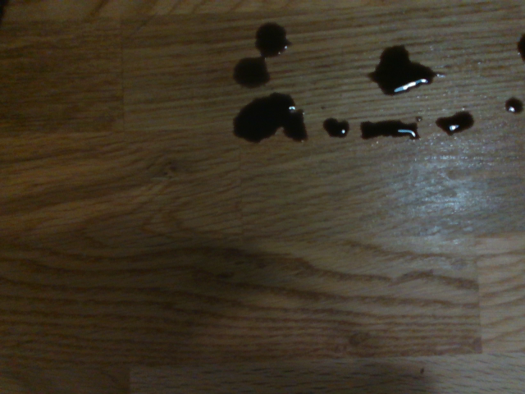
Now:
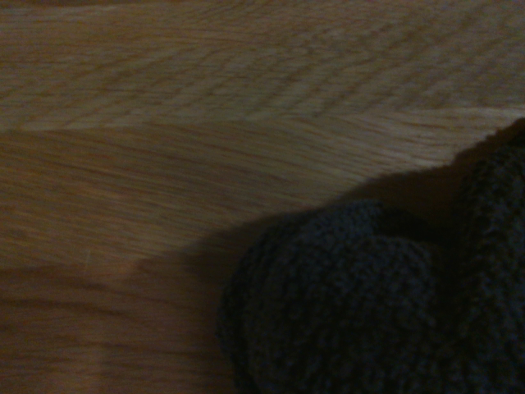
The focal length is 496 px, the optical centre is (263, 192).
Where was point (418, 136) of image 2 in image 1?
out of view
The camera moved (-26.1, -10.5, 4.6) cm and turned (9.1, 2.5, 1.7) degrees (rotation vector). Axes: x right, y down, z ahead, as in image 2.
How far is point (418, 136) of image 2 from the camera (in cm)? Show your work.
Match in image 1: out of view, so can't triangulate
Estimated depth: about 19.7 cm
